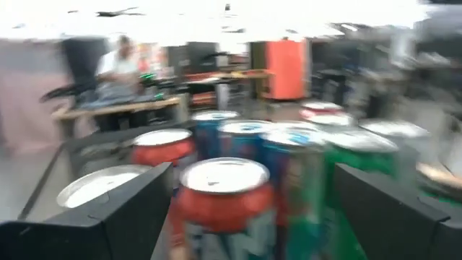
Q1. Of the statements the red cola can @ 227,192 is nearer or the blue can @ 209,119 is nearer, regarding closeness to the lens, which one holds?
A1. the red cola can is nearer

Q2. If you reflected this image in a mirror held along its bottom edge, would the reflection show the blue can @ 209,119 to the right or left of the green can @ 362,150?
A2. left

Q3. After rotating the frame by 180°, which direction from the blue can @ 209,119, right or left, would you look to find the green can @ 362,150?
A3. left

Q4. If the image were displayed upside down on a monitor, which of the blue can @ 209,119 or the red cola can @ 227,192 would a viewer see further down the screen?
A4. the blue can

